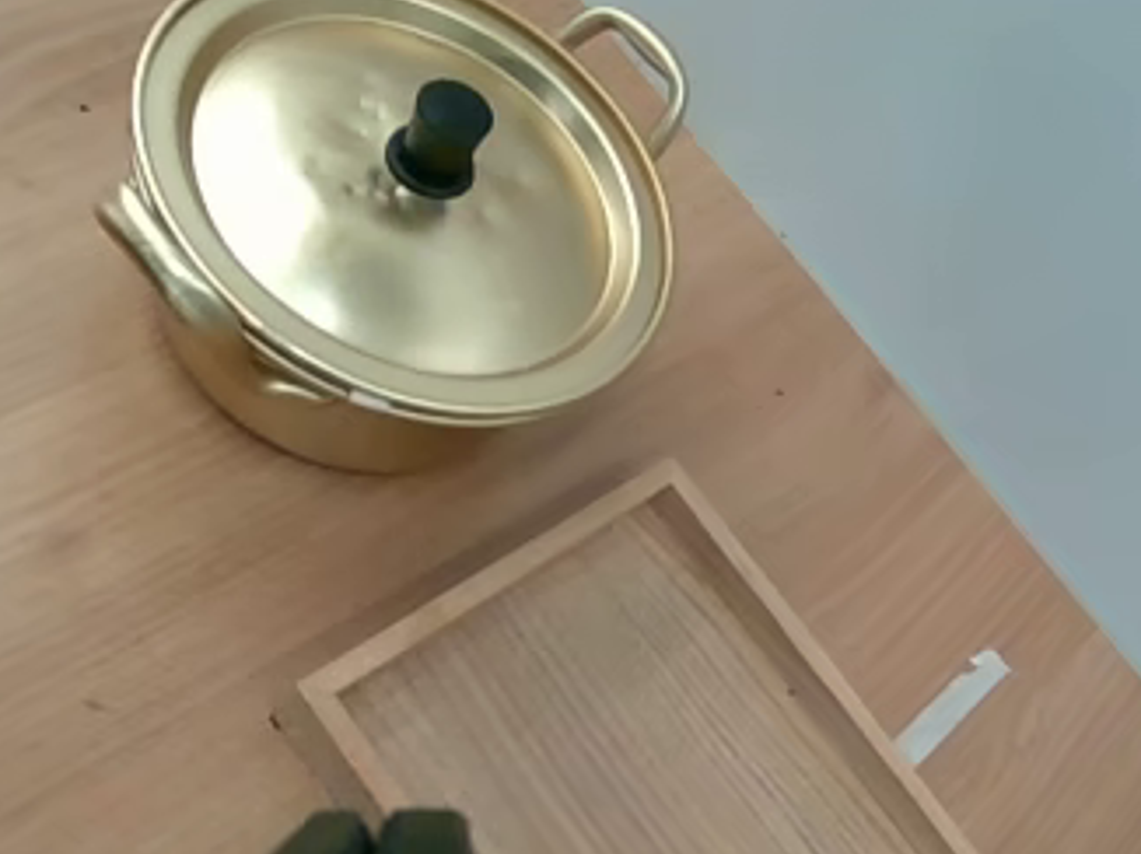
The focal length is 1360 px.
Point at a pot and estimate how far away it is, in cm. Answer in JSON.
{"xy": [393, 211], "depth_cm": 39.3}
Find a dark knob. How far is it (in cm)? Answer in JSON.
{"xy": [432, 152], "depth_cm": 38.8}
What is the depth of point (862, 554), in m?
0.508
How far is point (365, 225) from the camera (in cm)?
38.7
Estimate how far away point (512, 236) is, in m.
0.411
